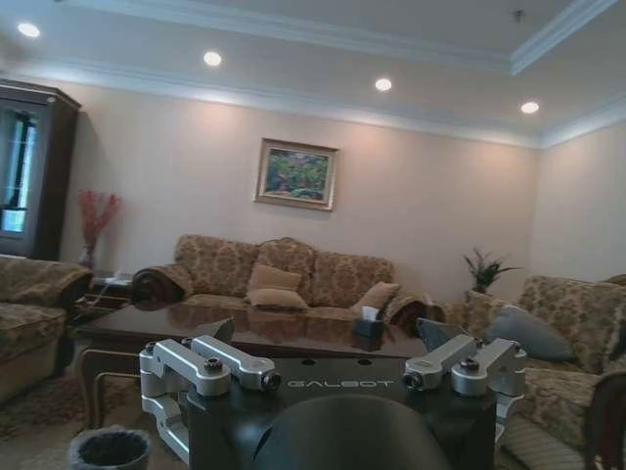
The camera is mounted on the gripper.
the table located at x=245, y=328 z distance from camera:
198cm
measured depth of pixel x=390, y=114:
401cm
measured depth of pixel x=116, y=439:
128cm
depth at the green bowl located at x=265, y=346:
not in this picture
